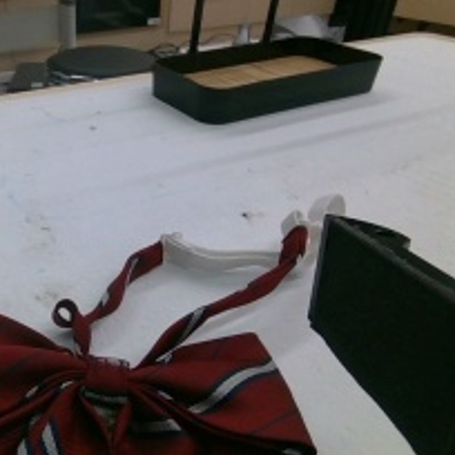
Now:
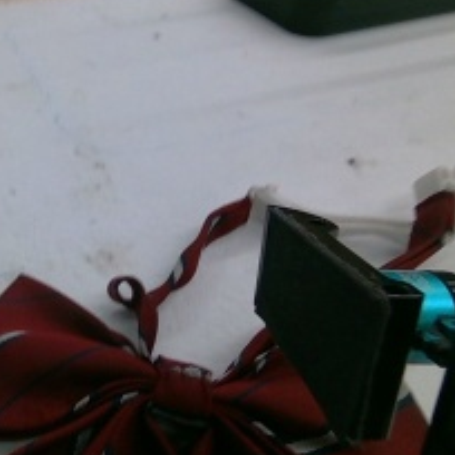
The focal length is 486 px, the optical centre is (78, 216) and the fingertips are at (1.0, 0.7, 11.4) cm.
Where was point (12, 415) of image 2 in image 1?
out of view
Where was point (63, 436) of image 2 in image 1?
[18, 416]
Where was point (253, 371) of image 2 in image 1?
[162, 362]
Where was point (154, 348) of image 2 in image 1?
[88, 353]
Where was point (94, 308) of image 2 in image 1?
[43, 331]
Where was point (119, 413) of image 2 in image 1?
[60, 396]
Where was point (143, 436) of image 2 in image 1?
[79, 410]
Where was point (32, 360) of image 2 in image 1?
out of view
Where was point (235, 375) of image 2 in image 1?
[146, 363]
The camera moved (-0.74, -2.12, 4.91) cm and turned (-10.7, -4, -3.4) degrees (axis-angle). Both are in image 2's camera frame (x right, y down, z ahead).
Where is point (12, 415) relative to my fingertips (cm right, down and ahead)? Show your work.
In image 1: out of view, so can't triangulate
Depth ≈ 12.9 cm
Right of the camera = (x − centre x) × depth ÷ focal length = (12 − 78) × 12.9 ÷ 486 = -1.8 cm
Down from the camera = (y − centre y) × depth ÷ focal length = (415 − 216) × 12.9 ÷ 486 = 5.3 cm
From the fingertips = (right, down, depth) − fingertips = (-1.8, 5.3, 12.9) − (1.0, 0.7, 11.4) = (-2.8, 4.6, 1.5) cm
Between the fingers? no
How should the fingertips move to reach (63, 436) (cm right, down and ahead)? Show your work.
In image 1: (18, 416)
Lens distortion: small
With the camera's turn undone = (18, 416) rotated by (10.7, 4, 3.4) degrees = (46, 313)
Disparity in y = 313 − 436 = -123 px
Pixels from centre = 313 − 216 = 97 px
Depth = (focal length × move down − pixels from centre × move ahead) ÷ disparity = (486 × (-2.12) − 97 × 4.91) ÷ (-123) = (-1030.32 − 476.27) ÷ (-123) = -1506.59 ÷ (-123) = 12.2 cm
Right of the camera = (x − centre x) × depth ÷ focal length = (63 − 78) × 12.2 ÷ 486 = -0.4 cm
Down from the camera = (y − centre y) × depth ÷ focal length = (436 − 216) × 12.2 ÷ 486 = 5.5 cm
From the fingertips = (right, down, depth) − fingertips = (-0.4, 5.5, 12.2) − (1.0, 0.7, 11.4) = (-1.4, 4.8, 0.8) cm
Between the fingers? no
